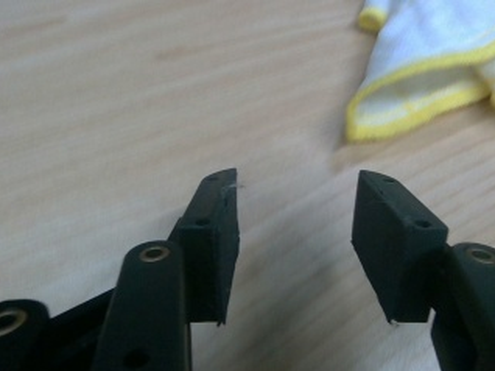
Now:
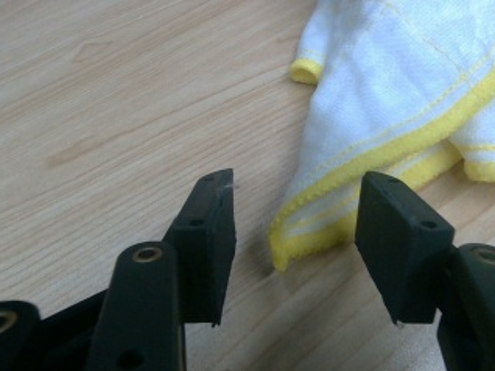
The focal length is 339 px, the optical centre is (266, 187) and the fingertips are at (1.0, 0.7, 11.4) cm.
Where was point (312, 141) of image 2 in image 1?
[379, 57]
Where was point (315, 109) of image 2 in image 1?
[383, 38]
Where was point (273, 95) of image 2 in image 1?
[341, 36]
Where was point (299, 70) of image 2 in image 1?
[365, 18]
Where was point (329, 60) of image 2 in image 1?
[396, 5]
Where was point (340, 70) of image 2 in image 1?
[406, 11]
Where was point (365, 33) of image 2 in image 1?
out of view
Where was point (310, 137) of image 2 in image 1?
[378, 55]
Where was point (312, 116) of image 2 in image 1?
[379, 42]
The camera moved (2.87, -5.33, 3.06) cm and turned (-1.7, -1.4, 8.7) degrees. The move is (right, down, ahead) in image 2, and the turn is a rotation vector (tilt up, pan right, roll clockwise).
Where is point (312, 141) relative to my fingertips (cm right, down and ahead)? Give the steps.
Same point in image 1: (379, 57)
Lens distortion: small
Corrected for the turn = (379, 57) rotated by (1.7, 1.4, -8.7) degrees = (367, 28)
Shift in y = 28 - 141 = -113 px
Pixels from centre = 28 - 187 = -159 px
Depth = (focal length · move down - pixels from centre · move ahead) / shift = (339 · (-5.33) - (-159) · 3.06) / (-113) = (-1806.87 - (-486.54)) / (-113) = -1320.33 / (-113) = 11.7 cm
Right of the camera = (x - centre x) · depth / focal length = (312 - 266) · 11.7 / 339 = 1.6 cm
Down from the camera = (y - centre y) · depth / focal length = (141 - 187) · 11.7 / 339 = -1.6 cm
From the fingertips = (right, down, depth) - fingertips = (1.6, -1.6, 11.7) - (1.0, 0.7, 11.4) = (0.6, -2.3, 0.3) cm
Would the fingertips close on that exact spot? no
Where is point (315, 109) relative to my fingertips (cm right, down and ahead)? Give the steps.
Same point in image 1: (383, 38)
Lens distortion: small
Corrected for the turn = (383, 38) rotated by (1.7, 1.4, -8.7) degrees = (369, 8)
Shift in y = 8 - 109 = -101 px
Pixels from centre = 8 - 187 = -179 px
Depth = (focal length · move down - pixels from centre · move ahead) / shift = (339 · (-5.33) - (-179) · 3.06) / (-101) = (-1806.87 - (-547.74)) / (-101) = -1259.13 / (-101) = 12.5 cm
Right of the camera = (x - centre x) · depth / focal length = (315 - 266) · 12.5 / 339 = 1.8 cm
Down from the camera = (y - centre y) · depth / focal length = (109 - 187) · 12.5 / 339 = -2.9 cm
From the fingertips = (right, down, depth) - fingertips = (1.8, -2.9, 12.5) - (1.0, 0.7, 11.4) = (0.8, -3.6, 1.1) cm
Would the fingertips close on that exact spot? no
